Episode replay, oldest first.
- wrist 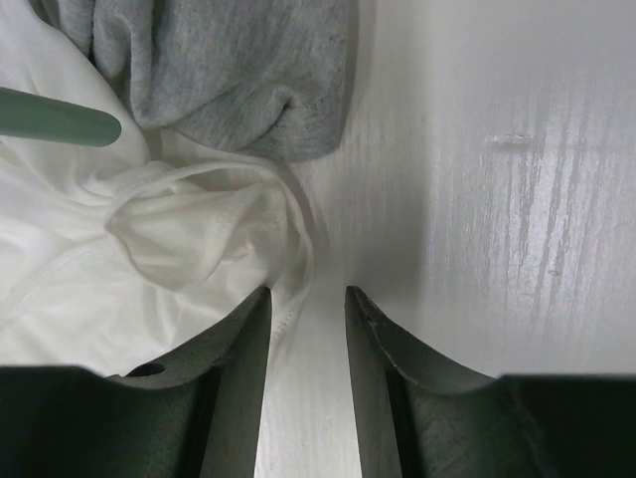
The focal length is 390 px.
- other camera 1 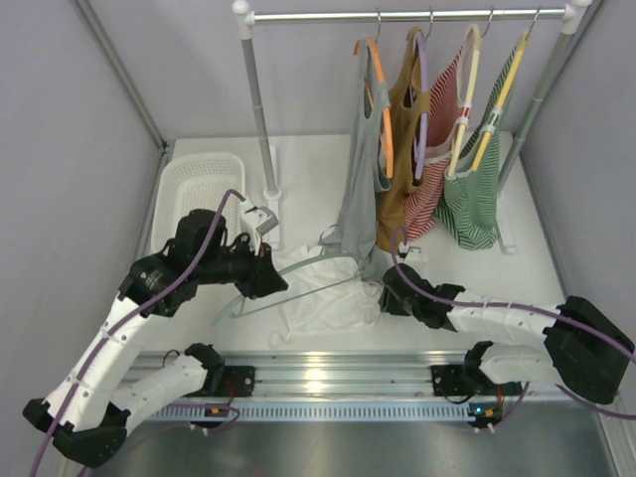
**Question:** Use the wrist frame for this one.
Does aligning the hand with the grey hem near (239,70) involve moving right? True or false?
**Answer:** false

